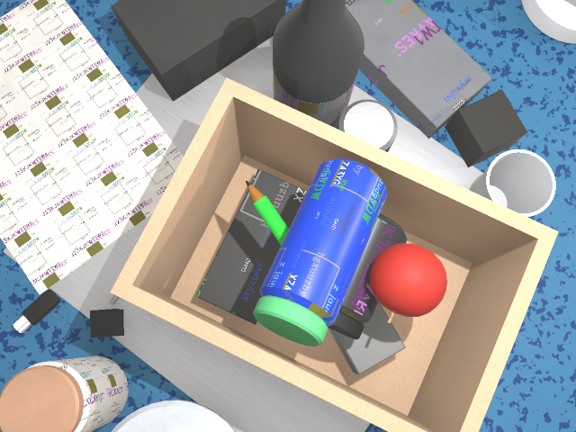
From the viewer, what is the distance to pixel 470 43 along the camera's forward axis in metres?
0.699

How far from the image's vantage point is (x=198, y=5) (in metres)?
0.624

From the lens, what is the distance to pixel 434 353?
62.7 cm

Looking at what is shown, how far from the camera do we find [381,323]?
1.903ft

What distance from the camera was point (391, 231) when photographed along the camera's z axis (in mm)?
531

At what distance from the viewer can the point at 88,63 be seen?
687mm

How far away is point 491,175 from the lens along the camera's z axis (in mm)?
630

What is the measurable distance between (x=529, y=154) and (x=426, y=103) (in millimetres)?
123

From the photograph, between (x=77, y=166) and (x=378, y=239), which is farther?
(x=77, y=166)

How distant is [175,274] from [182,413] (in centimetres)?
13.9

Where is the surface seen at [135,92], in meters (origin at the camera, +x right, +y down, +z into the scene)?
(-0.173, -0.141, 0.681)

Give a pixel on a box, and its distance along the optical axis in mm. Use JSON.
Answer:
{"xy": [416, 62], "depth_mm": 651}

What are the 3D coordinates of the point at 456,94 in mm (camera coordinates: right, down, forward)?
(181, -130, 645)

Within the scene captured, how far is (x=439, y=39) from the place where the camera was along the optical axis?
2.156 ft

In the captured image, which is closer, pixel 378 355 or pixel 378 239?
pixel 378 239

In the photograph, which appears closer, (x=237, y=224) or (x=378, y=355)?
(x=378, y=355)

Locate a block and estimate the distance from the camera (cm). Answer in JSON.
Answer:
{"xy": [485, 128], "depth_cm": 62.3}

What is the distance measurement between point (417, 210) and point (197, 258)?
23.8cm

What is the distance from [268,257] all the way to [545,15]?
41.5cm
